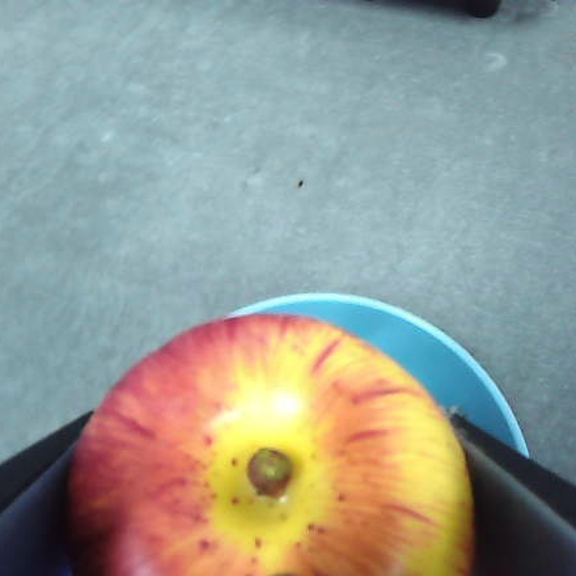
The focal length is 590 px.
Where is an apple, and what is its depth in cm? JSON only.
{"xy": [267, 448], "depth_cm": 9.0}
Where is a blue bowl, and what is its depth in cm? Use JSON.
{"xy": [456, 380], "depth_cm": 19.0}
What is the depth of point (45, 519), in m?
0.097
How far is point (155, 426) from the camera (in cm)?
9.3
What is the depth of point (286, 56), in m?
0.333
